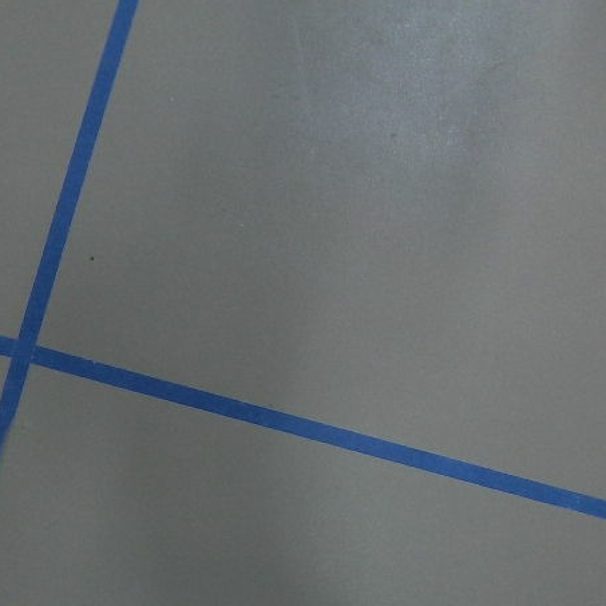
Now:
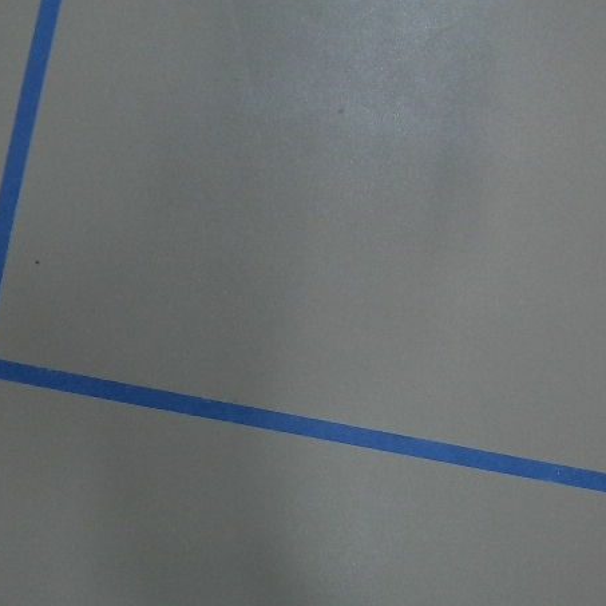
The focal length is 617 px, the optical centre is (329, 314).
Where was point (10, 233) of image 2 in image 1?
[68, 228]
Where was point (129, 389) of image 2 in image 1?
[169, 387]
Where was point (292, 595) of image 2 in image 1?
[310, 600]
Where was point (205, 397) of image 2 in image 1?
[241, 401]
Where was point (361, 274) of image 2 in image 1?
[401, 294]
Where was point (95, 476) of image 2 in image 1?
[130, 468]
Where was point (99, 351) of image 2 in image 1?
[144, 348]
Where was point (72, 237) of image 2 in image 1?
[127, 237]
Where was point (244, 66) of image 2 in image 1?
[303, 86]
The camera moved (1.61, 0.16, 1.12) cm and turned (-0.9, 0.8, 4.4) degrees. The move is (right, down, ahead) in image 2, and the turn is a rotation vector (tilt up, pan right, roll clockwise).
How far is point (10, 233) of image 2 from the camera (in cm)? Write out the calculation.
Match in image 1: (68, 228)
Lens distortion: small
Corrected for the turn = (68, 228) rotated by (0.9, -0.8, -4.4) degrees = (51, 238)
Disparity in x = 51 - 10 = 41 px
Pixels from centre = 51 - 329 = -278 px
Depth = (focal length · move right - pixels from centre · move ahead) / disparity = (617 · 1.61 - (-278) · 1.12) / 41 = (993.37 - (-311.36)) / 41 = 1304.73 / 41 = 31.8 cm
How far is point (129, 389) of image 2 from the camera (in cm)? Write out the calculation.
Match in image 1: (169, 387)
Lens distortion: small
Corrected for the turn = (169, 387) rotated by (0.9, -0.8, -4.4) degrees = (166, 390)
Disparity in x = 166 - 129 = 37 px
Pixels from centre = 166 - 329 = -163 px
Depth = (focal length · move right - pixels from centre · move ahead) / disparity = (617 · 1.61 - (-163) · 1.12) / 37 = (993.37 - (-182.56)) / 37 = 1175.93 / 37 = 31.8 cm
